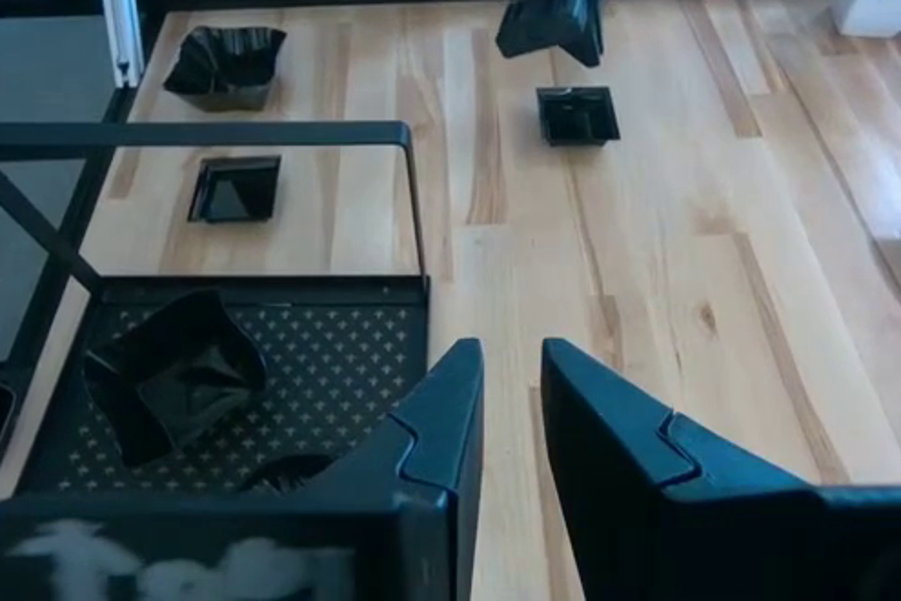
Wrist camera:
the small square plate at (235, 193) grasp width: 6.2 cm
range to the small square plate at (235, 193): 45.2 cm
